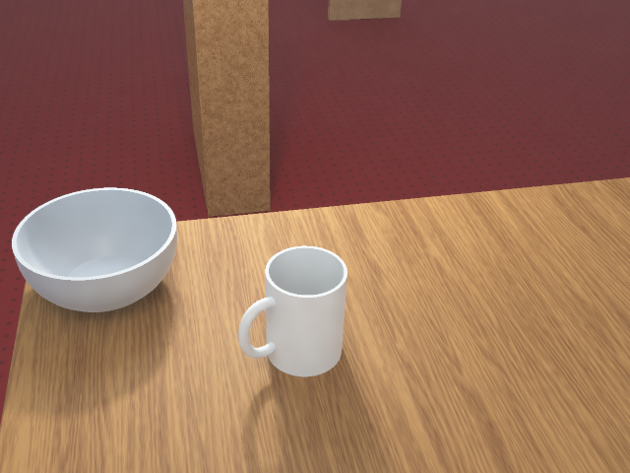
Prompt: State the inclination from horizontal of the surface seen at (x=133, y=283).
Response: About 83°

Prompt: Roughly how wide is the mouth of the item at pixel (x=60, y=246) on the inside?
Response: About 156 mm

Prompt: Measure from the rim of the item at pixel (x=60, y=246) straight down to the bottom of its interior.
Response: About 70 mm

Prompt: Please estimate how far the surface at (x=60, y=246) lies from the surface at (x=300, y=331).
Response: About 319 mm

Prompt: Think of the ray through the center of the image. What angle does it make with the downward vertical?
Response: About 54°

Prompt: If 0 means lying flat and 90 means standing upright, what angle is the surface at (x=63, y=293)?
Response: About 83°

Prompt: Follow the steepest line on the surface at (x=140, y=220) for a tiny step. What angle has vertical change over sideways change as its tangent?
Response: About 71°

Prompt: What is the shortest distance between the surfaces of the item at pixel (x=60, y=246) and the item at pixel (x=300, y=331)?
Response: About 118 mm

